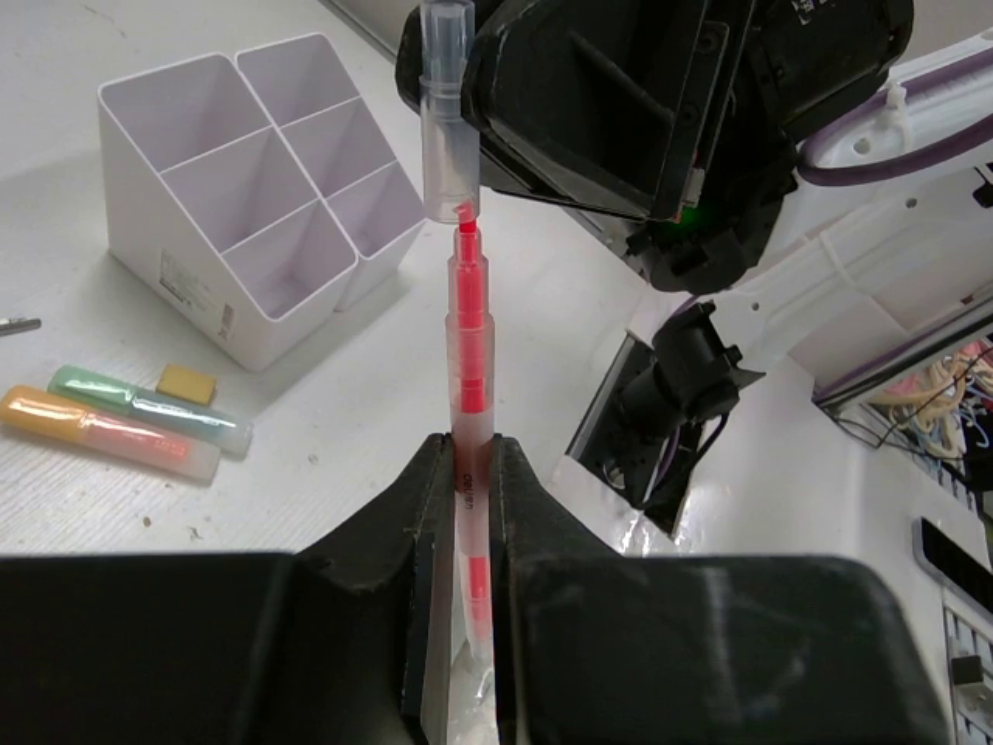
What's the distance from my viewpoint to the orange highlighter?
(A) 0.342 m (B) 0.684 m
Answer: (A) 0.342 m
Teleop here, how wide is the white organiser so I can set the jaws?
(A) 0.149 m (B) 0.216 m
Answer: (B) 0.216 m
